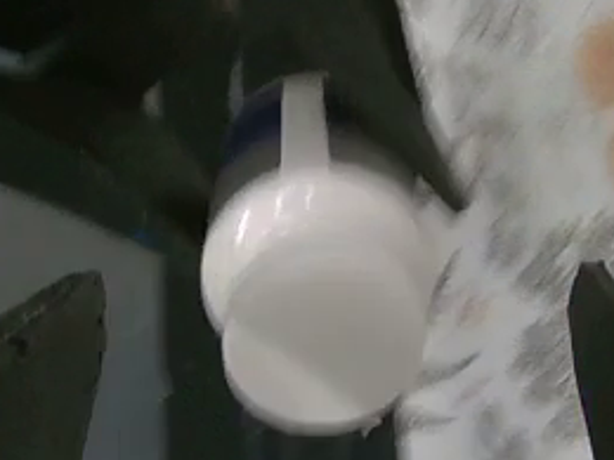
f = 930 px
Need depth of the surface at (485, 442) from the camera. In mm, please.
about 360mm
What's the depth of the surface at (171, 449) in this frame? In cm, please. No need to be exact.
about 45cm
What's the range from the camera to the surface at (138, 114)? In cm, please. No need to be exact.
about 25cm
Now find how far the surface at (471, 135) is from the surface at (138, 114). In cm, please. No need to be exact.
about 18cm
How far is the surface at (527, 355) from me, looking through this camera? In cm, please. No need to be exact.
about 36cm
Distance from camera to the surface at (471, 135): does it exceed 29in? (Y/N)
N
